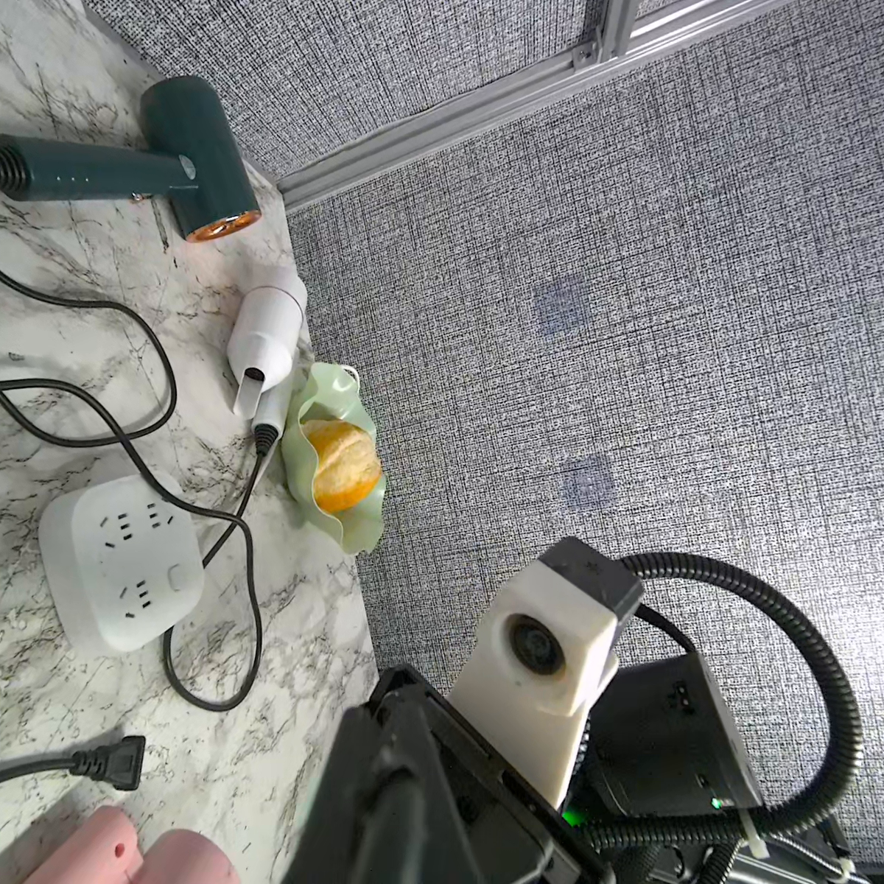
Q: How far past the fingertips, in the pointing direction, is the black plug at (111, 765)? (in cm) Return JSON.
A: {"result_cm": 11.3}
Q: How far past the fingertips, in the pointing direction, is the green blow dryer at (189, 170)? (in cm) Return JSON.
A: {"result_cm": 40.4}
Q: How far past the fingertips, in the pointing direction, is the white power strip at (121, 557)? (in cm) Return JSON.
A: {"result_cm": 17.5}
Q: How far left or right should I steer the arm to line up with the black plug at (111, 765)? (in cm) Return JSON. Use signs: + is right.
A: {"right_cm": -14.7}
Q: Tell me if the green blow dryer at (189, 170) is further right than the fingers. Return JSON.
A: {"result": false}
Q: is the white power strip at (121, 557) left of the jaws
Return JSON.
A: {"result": true}
